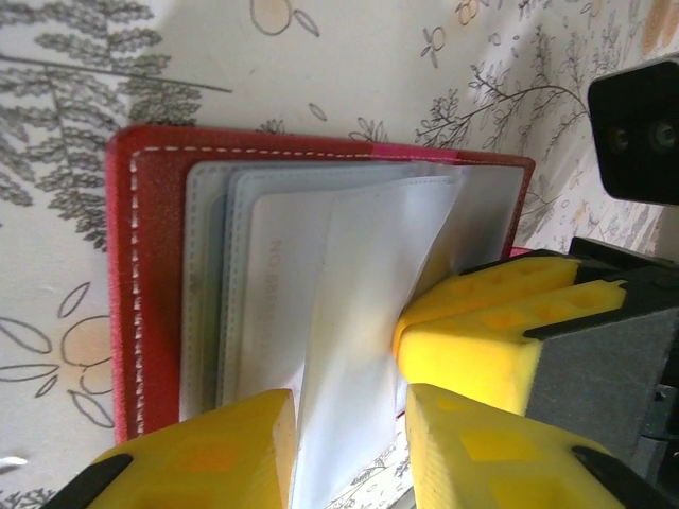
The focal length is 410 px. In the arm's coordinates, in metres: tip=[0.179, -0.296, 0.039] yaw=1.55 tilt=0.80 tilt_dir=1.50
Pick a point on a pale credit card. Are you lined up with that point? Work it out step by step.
Pale credit card: pixel (278, 280)
Where the gripper would land if lowered vertically: (295, 364)
Error right in the picture: about -0.003 m
Error up in the picture: about 0.026 m
Picture right, in the arm's axes = (cos(yaw), sin(yaw)) = (cos(1.55), sin(1.55)) = (0.021, 1.000)
Picture up, in the arm's axes = (-sin(yaw), cos(yaw)) = (-1.000, 0.021)
Move = error right * picture right + error up * picture up = -0.003 * (0.021, 1.000) + 0.026 * (-1.000, 0.021) = (-0.026, -0.002) m
Target = tip + move = (0.179, -0.296) + (-0.026, -0.002) = (0.153, -0.298) m
Distance to move = sqrt((-0.026)^2 + (-0.002)^2) = 0.026 m
Lined up (within 0.02 m)? 0.026 >= 0.02, so no
